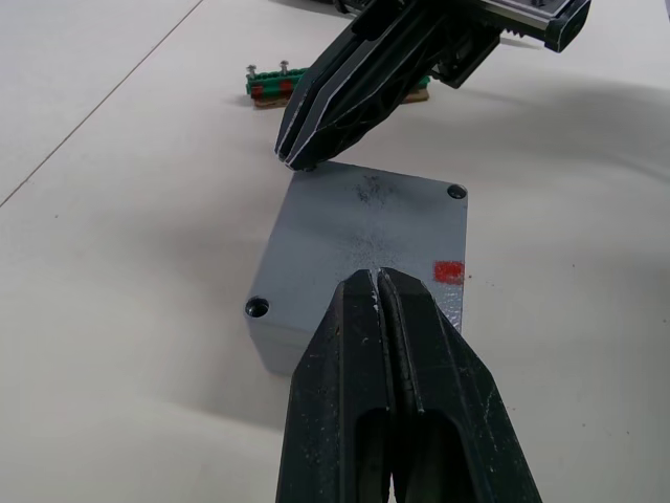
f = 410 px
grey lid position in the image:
(366,236)
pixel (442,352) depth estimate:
6.5 cm.
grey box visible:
1.
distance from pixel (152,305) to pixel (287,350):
8.6 cm.
